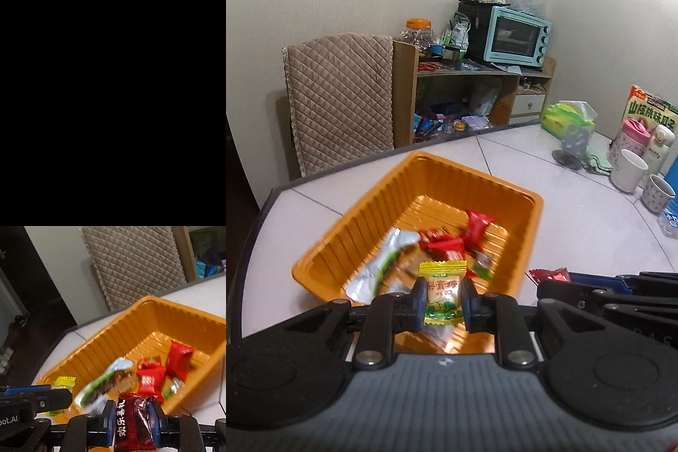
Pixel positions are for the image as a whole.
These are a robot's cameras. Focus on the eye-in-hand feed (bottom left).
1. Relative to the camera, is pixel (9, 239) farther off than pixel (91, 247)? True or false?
true
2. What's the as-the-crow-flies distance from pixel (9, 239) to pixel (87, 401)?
It's about 114.0 inches.
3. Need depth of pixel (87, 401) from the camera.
Close to 13.3 inches.
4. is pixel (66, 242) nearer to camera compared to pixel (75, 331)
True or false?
false
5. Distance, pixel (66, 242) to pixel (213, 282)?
Best guess: 38.6 inches.
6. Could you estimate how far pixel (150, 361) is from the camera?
Estimated at 14.2 inches.
